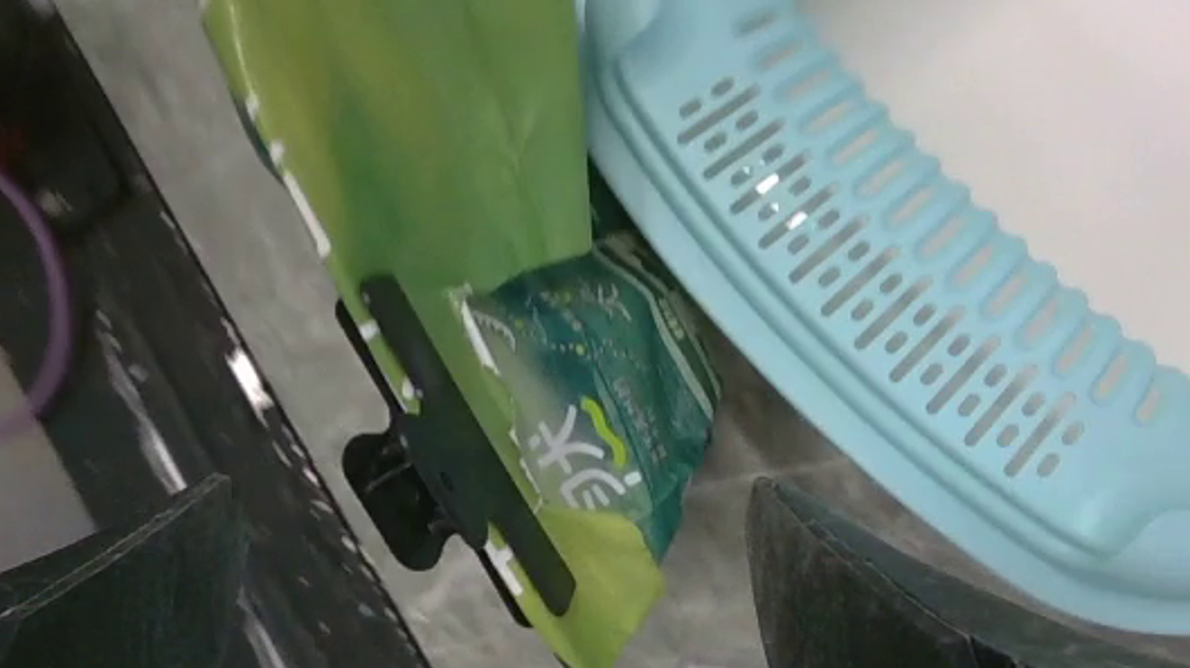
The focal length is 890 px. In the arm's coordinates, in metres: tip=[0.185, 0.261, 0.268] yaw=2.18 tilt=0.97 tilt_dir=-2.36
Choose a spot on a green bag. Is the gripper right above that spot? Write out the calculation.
Green bag: pixel (388, 14)
Spot straight below the gripper: (606, 476)
Error right in the picture ≈ -0.053 m
Error up in the picture ≈ 0.127 m
Picture right, in the arm's axes = (cos(yaw), sin(yaw)) = (cos(2.18), sin(2.18)) = (-0.572, 0.820)
Picture up, in the arm's axes = (-sin(yaw), cos(yaw)) = (-0.820, -0.572)
Move = error right × picture right + error up × picture up = -0.053 × (-0.572, 0.820) + 0.127 × (-0.820, -0.572) = (-0.074, -0.116) m
New position = tip + move = (0.185, 0.261) + (-0.074, -0.116) = (0.111, 0.145) m
Length of the move = √((-0.074)² + (-0.116)²) = 0.138 m
Lined up (within 0.02 m)? 0.138 ≥ 0.02, so no
